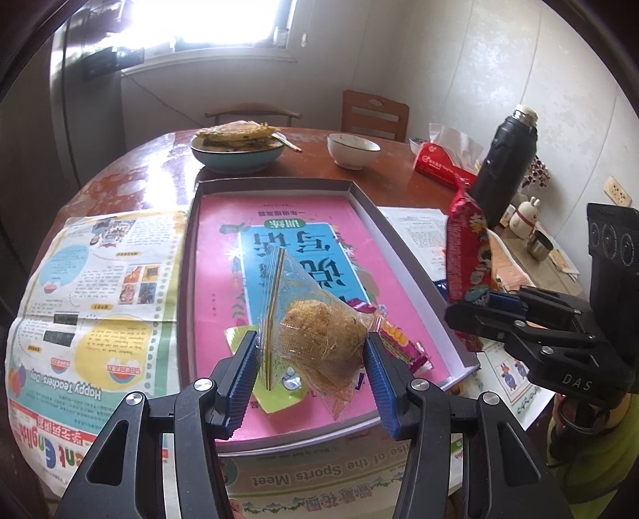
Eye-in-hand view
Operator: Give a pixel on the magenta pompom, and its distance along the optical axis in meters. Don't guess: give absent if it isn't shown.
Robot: absent
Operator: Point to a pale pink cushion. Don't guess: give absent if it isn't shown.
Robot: absent
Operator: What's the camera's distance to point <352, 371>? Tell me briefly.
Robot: Estimated at 0.107 metres.
